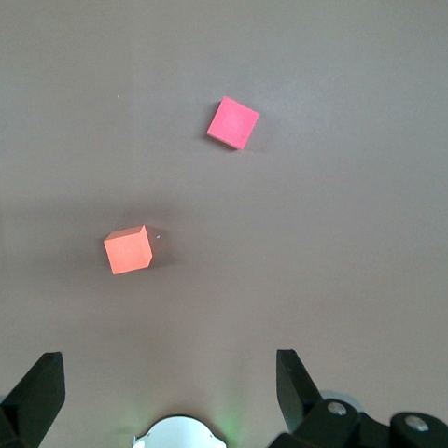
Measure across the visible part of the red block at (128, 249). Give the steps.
Real size ≈ 7.0 cm
Edge pixels: (108, 254), (149, 245)
Size in pixels = √((149 − 108)² + (254 − 245)²) = 42 px
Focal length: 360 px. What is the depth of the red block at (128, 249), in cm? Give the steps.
Distance from the camera = focal length × real size / size in pixels = 360 × 7.0 / 42 = 60.0 cm
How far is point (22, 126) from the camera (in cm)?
60.9
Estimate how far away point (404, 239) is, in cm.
64.7
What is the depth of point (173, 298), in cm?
67.3
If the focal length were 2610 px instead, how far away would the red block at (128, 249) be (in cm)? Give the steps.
Distance from the camera = focal length × real size / size in pixels = 2610 × 7.0 / 42 = 435.0 cm
